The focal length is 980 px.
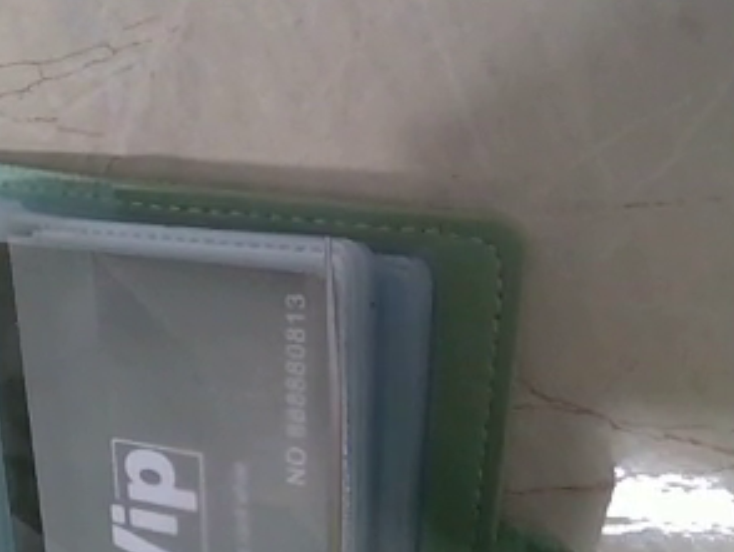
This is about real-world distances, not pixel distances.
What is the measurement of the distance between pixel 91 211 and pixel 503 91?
0.208ft

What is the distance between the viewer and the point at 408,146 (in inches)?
5.08

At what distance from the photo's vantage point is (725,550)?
0.127 metres

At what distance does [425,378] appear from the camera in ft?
0.432

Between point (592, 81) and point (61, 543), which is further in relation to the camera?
point (61, 543)

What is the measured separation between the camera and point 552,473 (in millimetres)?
133

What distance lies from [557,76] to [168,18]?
0.054 m

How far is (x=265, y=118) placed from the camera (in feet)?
0.443

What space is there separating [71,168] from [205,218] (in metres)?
0.024

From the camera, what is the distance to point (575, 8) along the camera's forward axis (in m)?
0.119

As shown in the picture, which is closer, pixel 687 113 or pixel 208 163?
pixel 687 113

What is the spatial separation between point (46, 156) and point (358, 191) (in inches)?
1.99

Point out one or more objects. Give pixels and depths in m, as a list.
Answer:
- card holder (478,363): 0.131 m

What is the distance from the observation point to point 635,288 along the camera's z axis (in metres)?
0.123

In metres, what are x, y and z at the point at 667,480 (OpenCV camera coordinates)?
(0.039, 0.027, 0.127)

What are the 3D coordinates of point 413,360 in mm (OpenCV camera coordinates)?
(6, 11, 130)

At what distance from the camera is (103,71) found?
14.2 cm
